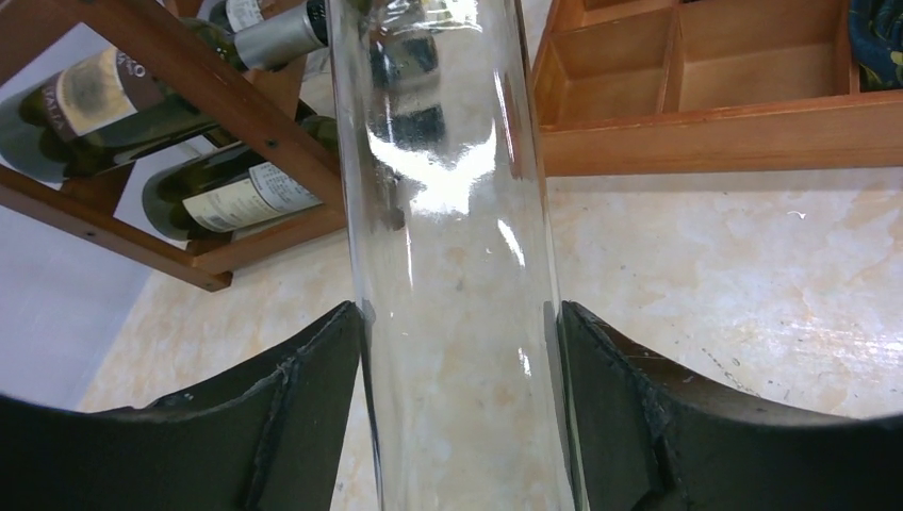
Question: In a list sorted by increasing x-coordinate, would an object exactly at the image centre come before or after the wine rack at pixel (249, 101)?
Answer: after

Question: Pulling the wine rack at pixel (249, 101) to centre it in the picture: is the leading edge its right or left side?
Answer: right

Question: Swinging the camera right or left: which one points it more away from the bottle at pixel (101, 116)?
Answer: right

